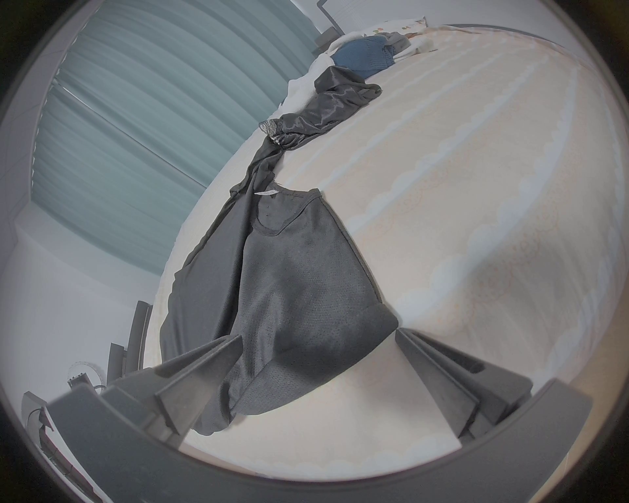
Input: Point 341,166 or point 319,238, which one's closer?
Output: Point 319,238.
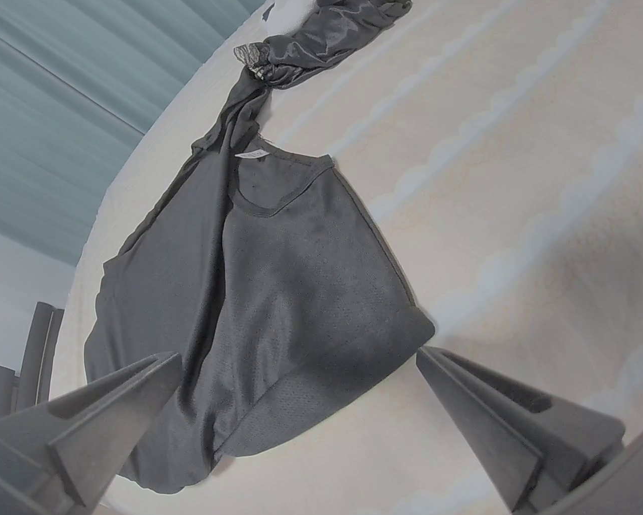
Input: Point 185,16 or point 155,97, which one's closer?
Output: Point 185,16.
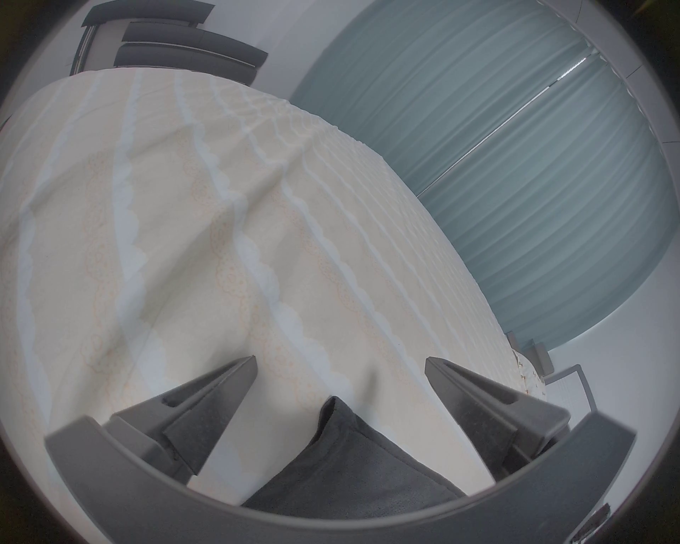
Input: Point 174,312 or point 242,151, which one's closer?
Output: Point 174,312.
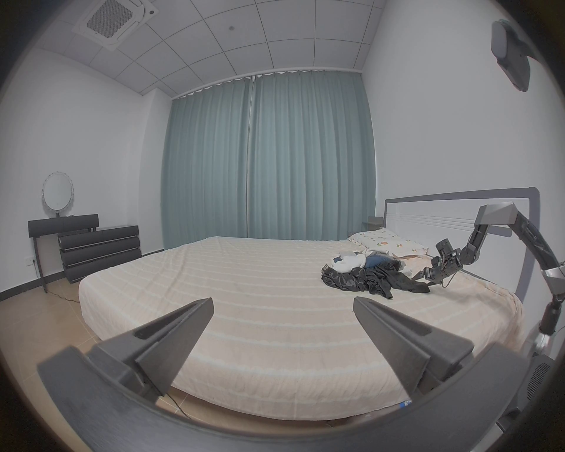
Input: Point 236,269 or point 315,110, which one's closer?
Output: Point 236,269.
